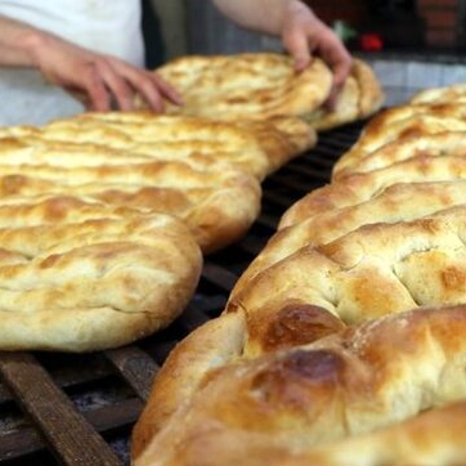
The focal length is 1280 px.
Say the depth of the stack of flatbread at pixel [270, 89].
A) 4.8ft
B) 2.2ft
A
